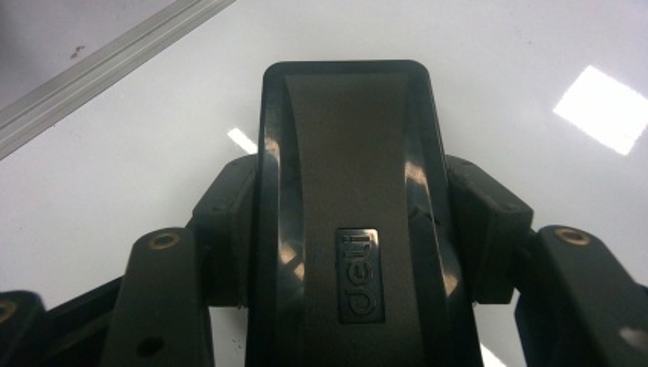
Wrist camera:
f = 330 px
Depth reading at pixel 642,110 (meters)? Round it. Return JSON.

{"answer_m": 0.14}

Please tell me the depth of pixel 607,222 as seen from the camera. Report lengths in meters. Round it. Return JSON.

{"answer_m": 0.12}

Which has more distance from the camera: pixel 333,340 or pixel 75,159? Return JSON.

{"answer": "pixel 75,159"}

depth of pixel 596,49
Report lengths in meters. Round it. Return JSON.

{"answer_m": 0.15}

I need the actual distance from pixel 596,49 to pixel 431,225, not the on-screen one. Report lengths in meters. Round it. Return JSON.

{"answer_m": 0.14}

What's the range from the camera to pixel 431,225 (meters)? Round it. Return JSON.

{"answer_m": 0.08}

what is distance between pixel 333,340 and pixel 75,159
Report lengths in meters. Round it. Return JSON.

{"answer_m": 0.11}

